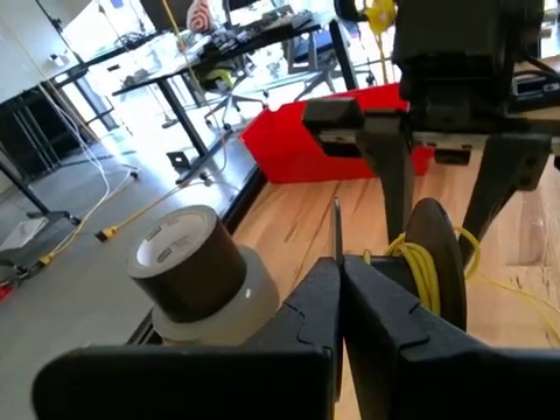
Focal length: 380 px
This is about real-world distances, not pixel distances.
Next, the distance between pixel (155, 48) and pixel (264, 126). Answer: 2.41 m
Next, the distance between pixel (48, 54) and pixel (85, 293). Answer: 2.67 m
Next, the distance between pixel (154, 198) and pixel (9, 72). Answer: 1.90 m
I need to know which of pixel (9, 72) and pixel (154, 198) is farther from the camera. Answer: pixel (9, 72)
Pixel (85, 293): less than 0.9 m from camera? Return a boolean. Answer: false
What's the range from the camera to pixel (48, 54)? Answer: 3.69 m
